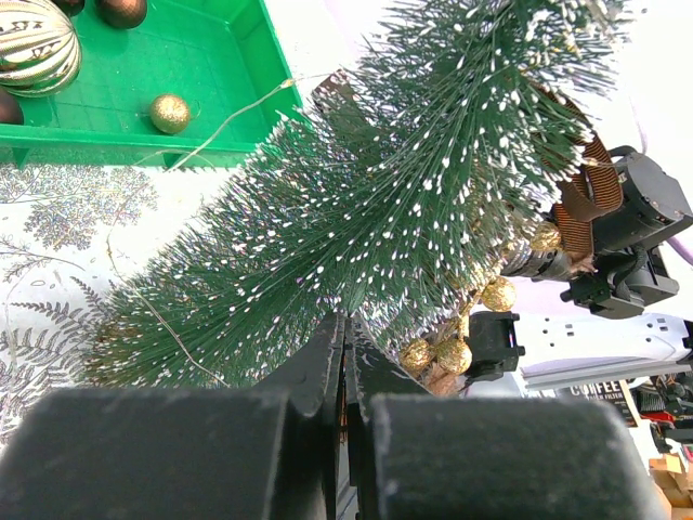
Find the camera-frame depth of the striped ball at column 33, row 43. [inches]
11.9 in

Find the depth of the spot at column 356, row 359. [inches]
4.0 in

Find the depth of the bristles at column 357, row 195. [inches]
6.4 in

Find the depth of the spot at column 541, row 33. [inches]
5.2 in

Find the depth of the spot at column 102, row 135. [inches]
12.8 in

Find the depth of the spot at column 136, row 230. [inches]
15.1 in

